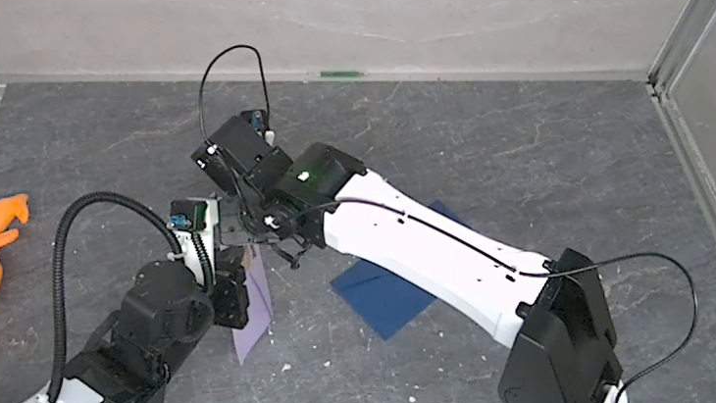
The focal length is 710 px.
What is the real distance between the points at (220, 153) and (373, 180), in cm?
15.0
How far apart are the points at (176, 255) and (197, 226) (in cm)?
3.6
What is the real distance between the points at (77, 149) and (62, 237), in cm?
52.0
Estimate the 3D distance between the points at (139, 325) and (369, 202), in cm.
23.1
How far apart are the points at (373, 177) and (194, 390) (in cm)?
43.3
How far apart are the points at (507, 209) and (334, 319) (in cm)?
32.0
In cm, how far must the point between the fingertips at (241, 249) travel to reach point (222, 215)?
9.0
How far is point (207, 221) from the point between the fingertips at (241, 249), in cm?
12.1
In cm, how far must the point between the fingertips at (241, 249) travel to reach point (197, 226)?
13.5
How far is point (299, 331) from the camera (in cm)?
94.0
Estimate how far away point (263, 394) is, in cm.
88.8
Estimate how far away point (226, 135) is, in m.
0.668
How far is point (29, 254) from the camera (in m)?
1.018
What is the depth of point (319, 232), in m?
0.619
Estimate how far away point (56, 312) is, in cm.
62.3
